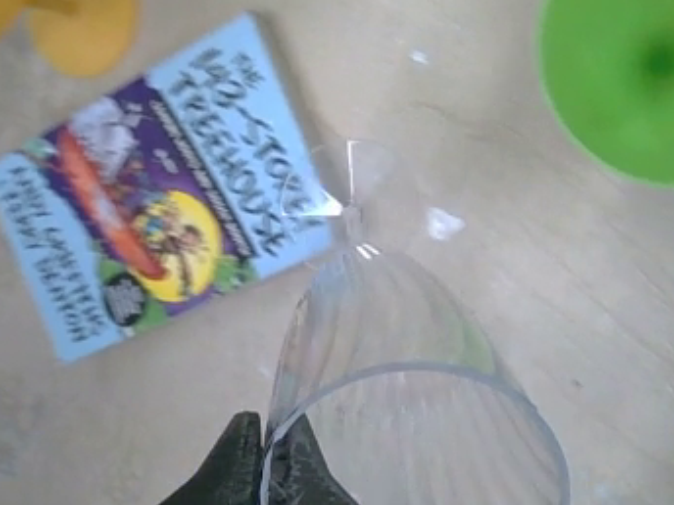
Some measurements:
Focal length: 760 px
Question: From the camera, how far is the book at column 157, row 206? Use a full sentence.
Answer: The distance between the camera and the book at column 157, row 206 comes out to 42.6 centimeters.

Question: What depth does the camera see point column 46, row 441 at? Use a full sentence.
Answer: The camera is separated from point column 46, row 441 by 49.9 centimeters.

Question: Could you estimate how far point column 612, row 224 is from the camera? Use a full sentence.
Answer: The distance from the camera to point column 612, row 224 is 37.8 centimeters.

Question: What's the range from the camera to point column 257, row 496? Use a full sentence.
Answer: Point column 257, row 496 lies at roughly 9.7 centimeters from the camera.

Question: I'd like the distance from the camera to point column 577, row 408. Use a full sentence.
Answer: Relative to the camera, point column 577, row 408 sits at a depth of 39.5 centimeters.

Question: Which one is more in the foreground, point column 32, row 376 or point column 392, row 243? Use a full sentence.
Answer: Of point column 32, row 376 and point column 392, row 243, nearest the camera position is point column 392, row 243.

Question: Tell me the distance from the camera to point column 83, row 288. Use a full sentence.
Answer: From the lens, point column 83, row 288 is about 44.7 centimeters away.

